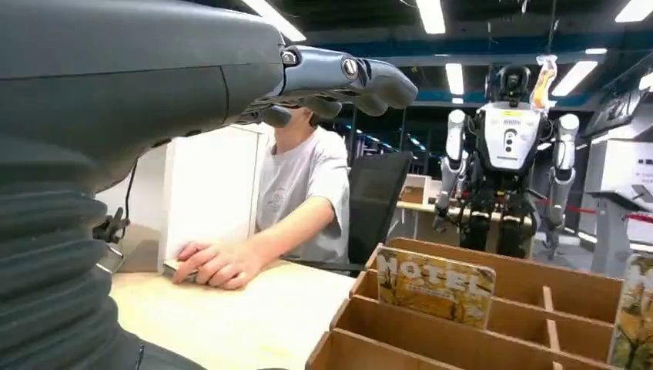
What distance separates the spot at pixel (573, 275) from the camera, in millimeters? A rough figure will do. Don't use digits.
one hundred seventy-nine millimetres

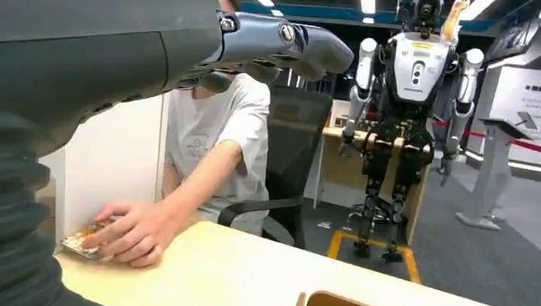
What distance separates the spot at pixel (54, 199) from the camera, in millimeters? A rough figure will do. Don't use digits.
four hundred thirty-nine millimetres

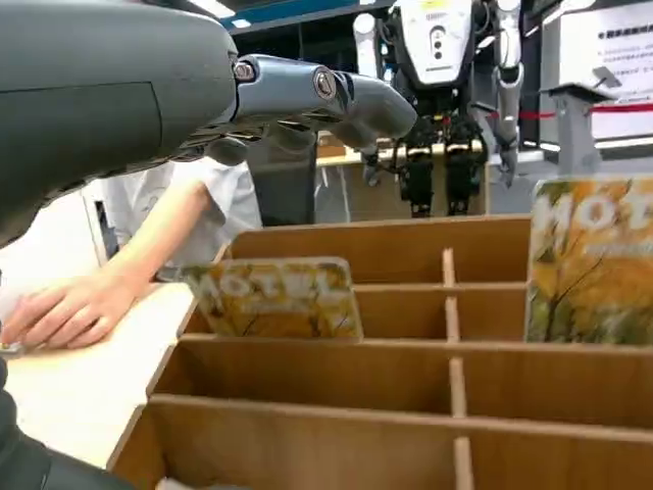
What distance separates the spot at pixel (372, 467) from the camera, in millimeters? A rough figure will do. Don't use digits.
one hundred twenty-three millimetres

